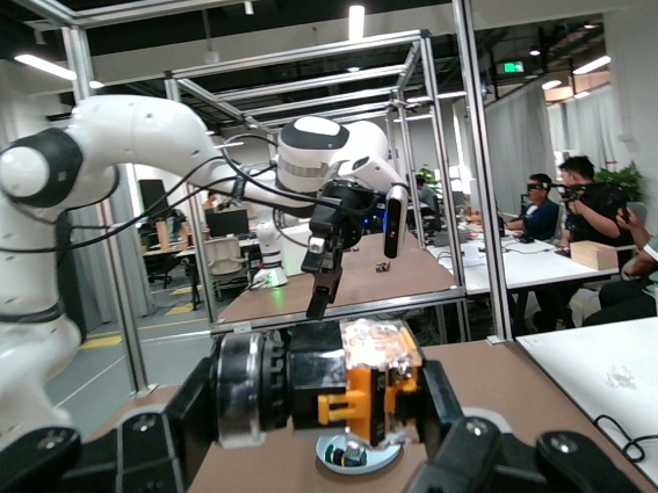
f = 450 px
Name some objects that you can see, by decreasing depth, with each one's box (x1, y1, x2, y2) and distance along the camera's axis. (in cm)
1. wooden block: [570, 240, 619, 270], 212.5 cm
2. crumpled clear plastic: [607, 365, 636, 389], 107.8 cm
3. light blue plate: [316, 434, 402, 474], 88.5 cm

